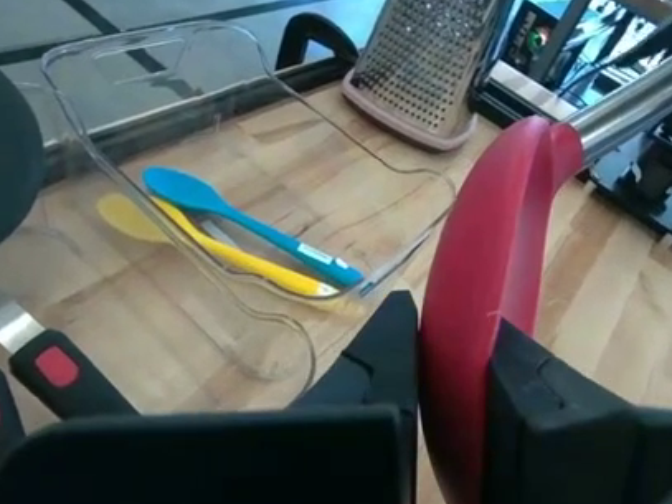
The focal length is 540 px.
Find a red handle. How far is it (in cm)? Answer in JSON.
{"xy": [484, 283], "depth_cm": 8.3}
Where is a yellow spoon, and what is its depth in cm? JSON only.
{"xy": [121, 212], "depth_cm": 38.0}
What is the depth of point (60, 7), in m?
2.056
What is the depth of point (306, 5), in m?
2.741
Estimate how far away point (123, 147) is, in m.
0.434
